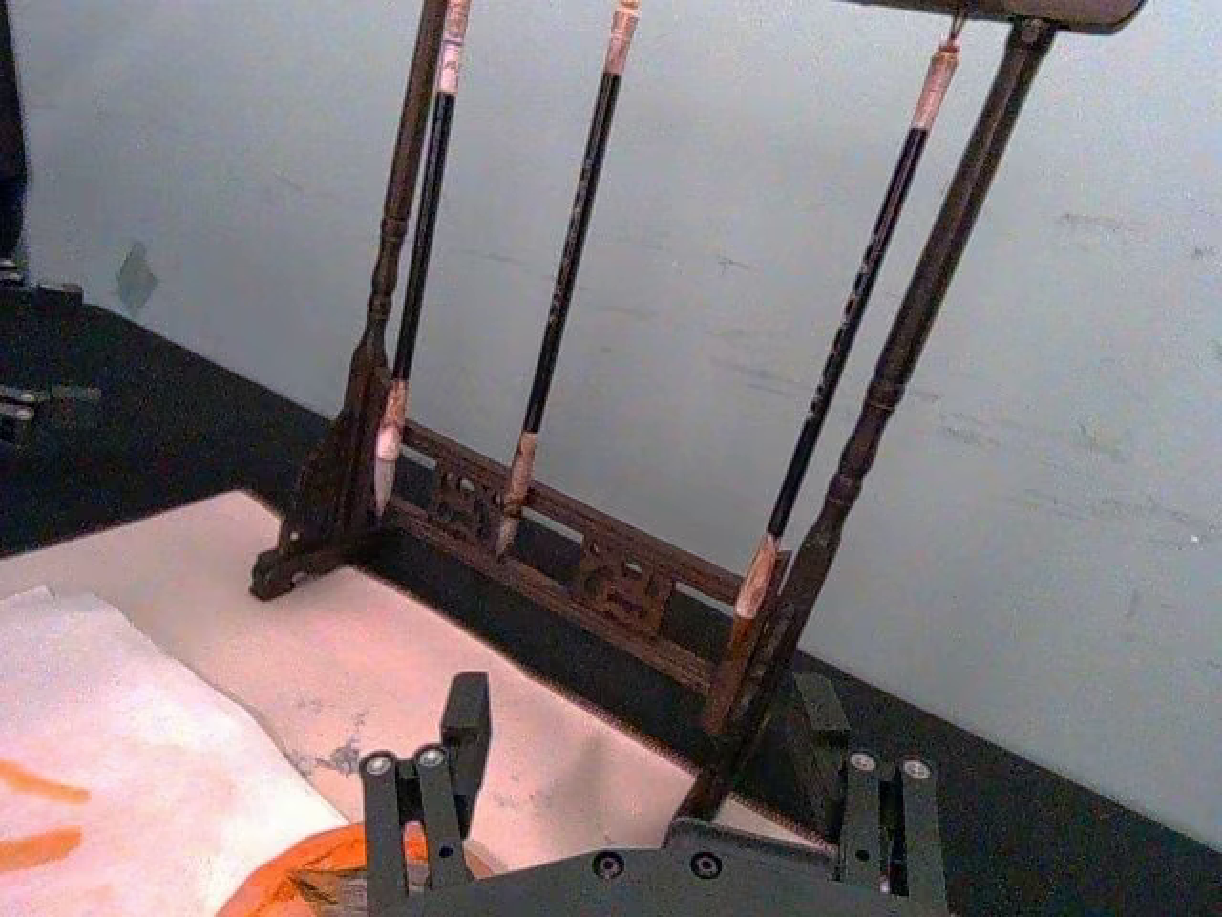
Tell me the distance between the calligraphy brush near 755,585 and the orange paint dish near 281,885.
approximately 200 millimeters
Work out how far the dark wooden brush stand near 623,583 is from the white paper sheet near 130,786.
approximately 211 millimeters
